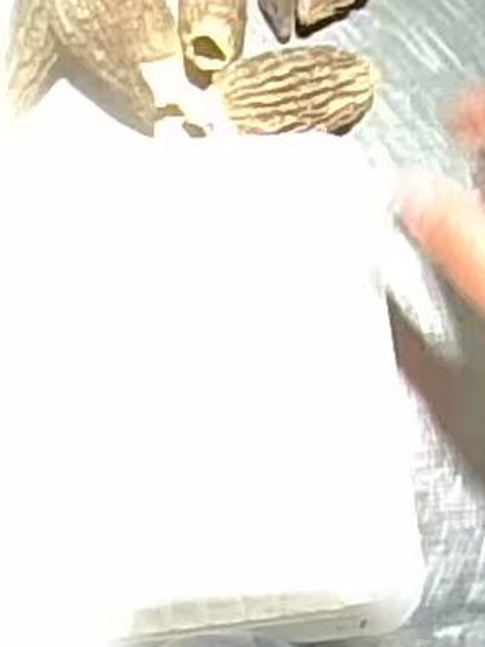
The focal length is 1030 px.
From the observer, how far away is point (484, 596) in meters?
0.444

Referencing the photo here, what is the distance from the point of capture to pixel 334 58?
450 millimetres

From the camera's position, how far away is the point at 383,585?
44.4cm

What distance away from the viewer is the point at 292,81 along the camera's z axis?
0.441 meters

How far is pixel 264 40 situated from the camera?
0.470 m

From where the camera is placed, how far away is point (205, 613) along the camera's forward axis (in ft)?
1.326

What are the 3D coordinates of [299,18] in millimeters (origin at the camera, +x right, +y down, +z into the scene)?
(24, -129, 465)

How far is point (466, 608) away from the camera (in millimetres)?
442

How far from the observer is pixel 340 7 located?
0.468 m

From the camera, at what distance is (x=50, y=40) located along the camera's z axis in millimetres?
421

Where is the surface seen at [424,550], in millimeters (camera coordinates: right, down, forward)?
(79, 98, 444)
